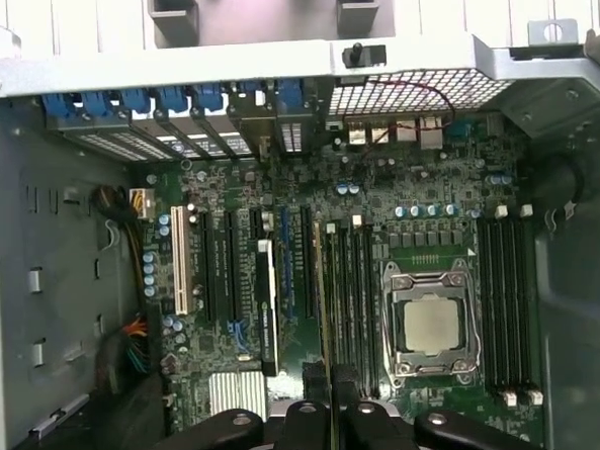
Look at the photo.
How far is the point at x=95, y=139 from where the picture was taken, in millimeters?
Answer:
244 millimeters
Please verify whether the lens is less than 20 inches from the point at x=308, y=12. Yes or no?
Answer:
yes
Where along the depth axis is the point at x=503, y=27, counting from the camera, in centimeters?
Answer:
34.6 centimeters
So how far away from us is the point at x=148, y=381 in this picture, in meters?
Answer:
0.283 meters
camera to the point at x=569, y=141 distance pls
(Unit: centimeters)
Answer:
27.0 centimeters
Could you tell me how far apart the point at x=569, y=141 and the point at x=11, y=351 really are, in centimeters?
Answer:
35.3 centimeters
